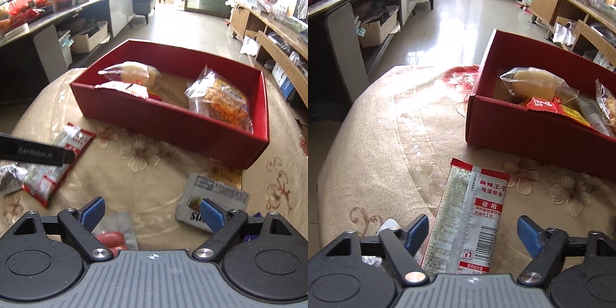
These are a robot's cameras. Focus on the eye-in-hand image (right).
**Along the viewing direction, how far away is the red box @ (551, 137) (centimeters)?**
17.5 centimetres

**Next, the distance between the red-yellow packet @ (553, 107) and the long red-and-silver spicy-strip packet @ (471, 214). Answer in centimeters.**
12.4 centimetres

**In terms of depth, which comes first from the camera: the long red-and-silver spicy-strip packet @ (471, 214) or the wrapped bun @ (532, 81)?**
the long red-and-silver spicy-strip packet

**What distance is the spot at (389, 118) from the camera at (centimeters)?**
23.2 centimetres

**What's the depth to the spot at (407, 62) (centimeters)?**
77.2 centimetres

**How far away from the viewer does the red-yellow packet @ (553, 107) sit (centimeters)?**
16.6 centimetres

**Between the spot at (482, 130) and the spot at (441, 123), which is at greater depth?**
the spot at (441, 123)

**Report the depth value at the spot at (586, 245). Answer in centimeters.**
7.4 centimetres

